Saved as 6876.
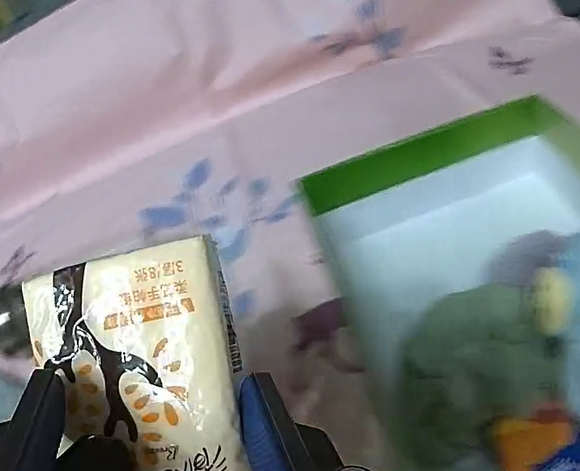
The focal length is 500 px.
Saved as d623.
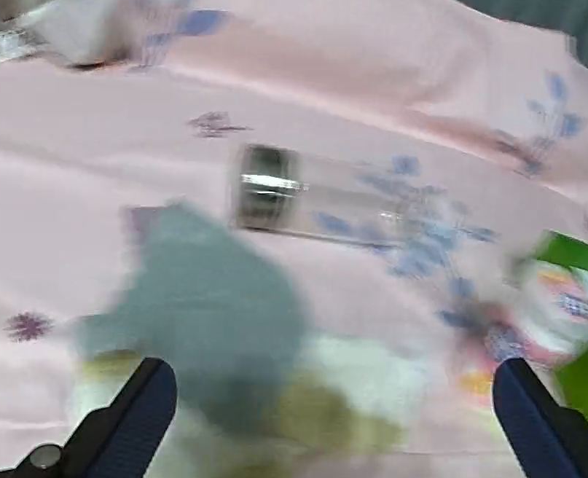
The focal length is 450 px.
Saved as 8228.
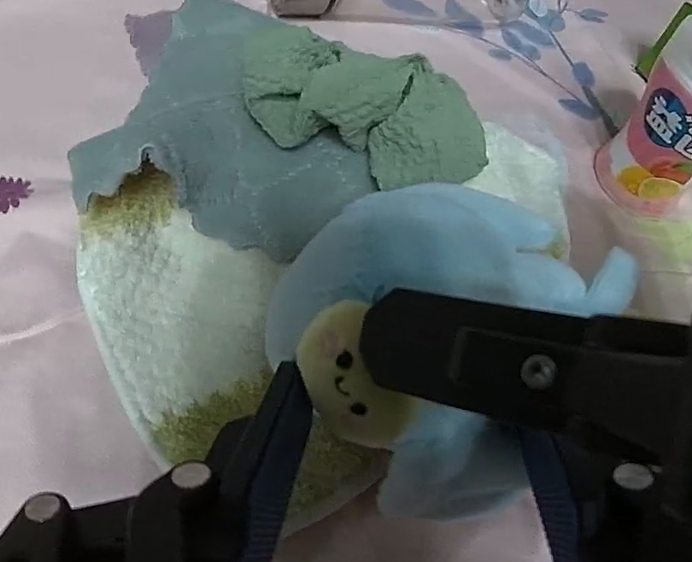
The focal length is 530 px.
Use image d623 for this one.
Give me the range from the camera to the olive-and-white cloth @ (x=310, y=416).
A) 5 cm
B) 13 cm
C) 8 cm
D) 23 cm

D) 23 cm

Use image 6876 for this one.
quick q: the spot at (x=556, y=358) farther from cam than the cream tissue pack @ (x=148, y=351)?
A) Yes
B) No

A) Yes

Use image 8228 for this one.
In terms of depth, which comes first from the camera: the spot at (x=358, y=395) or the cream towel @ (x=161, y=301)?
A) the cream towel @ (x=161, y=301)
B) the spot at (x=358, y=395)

B) the spot at (x=358, y=395)

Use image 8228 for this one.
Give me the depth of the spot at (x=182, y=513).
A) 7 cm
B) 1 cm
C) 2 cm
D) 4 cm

A) 7 cm

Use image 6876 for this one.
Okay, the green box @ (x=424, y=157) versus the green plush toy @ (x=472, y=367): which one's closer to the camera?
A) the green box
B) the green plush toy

B) the green plush toy

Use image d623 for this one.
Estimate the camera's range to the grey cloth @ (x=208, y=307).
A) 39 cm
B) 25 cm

B) 25 cm

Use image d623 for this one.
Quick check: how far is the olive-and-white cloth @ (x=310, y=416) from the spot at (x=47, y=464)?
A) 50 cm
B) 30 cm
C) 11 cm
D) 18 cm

D) 18 cm

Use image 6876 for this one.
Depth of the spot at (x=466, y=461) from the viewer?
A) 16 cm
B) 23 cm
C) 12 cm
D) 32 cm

B) 23 cm

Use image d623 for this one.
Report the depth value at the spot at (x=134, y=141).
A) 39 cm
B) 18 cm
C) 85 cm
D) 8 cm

A) 39 cm

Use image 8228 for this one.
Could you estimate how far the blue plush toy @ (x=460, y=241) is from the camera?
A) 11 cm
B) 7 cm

A) 11 cm

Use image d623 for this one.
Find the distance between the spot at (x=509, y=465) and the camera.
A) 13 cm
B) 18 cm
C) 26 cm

C) 26 cm

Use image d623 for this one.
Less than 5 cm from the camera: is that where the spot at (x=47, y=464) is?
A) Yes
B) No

B) No

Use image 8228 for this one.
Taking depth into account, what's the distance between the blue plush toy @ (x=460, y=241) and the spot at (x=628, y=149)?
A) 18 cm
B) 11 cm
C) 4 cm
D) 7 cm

A) 18 cm

